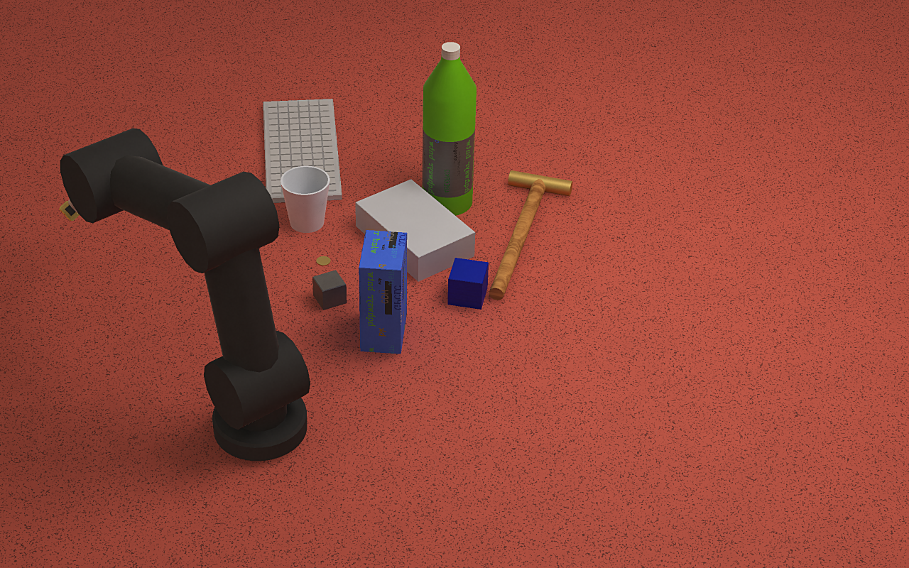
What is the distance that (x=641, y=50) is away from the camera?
3.266m

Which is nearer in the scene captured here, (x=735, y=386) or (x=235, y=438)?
(x=235, y=438)

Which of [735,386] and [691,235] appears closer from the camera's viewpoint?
[735,386]

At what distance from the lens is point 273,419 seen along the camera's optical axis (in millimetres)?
2372

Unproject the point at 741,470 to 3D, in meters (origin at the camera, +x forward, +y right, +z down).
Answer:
(2.387, 0.415, 0.269)

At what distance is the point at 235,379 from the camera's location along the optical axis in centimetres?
229.9

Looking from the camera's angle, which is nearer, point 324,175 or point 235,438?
point 235,438

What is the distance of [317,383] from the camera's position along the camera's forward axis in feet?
8.232

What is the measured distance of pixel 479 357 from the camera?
2.562 metres

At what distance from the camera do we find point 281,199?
112.22 inches

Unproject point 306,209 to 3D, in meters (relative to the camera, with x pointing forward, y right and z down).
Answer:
(2.753, -0.247, -0.124)

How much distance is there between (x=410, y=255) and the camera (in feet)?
8.815

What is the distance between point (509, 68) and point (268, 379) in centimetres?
110.6

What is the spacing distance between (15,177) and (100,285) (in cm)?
35.0

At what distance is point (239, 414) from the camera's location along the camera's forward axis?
7.600 ft

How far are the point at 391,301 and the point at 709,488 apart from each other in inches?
21.55

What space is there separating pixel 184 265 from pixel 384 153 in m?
0.458
